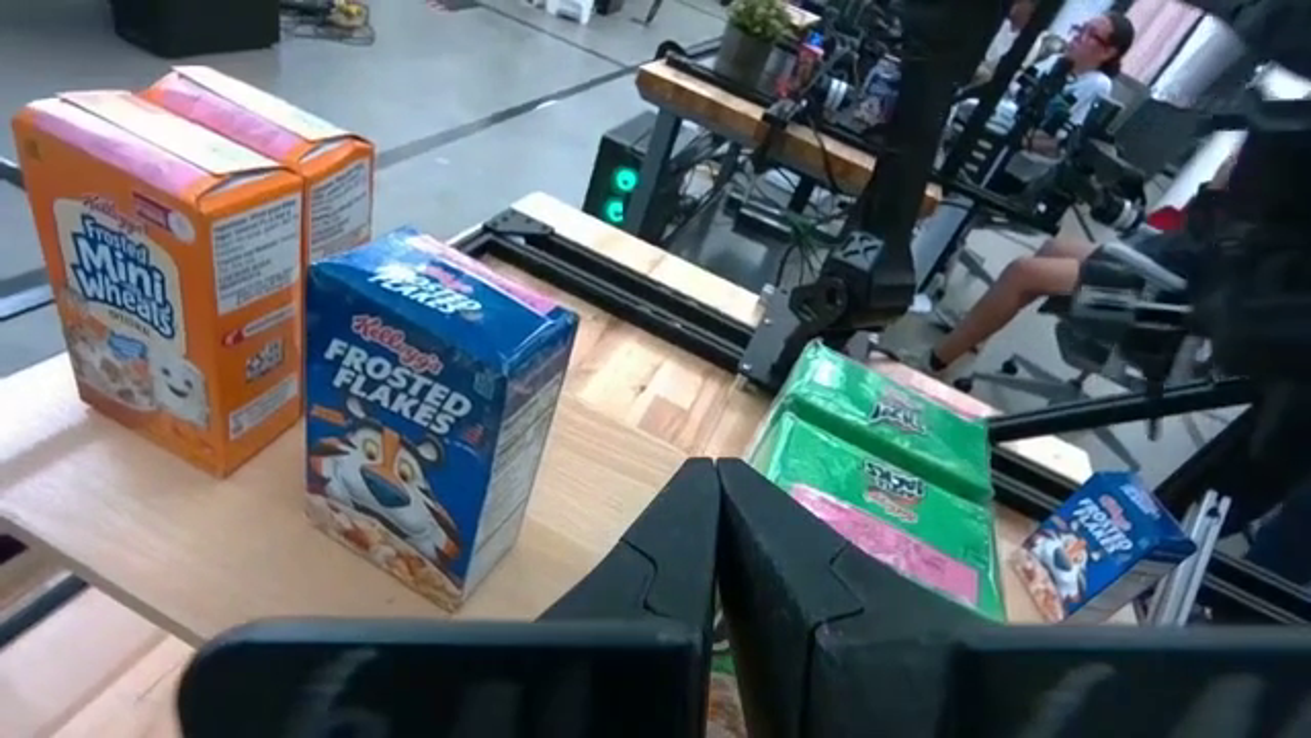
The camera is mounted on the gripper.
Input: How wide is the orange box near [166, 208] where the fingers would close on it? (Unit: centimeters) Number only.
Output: 9.4
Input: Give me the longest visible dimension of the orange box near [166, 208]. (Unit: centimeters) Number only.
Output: 13.6
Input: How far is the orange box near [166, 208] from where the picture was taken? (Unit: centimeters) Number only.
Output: 20.1
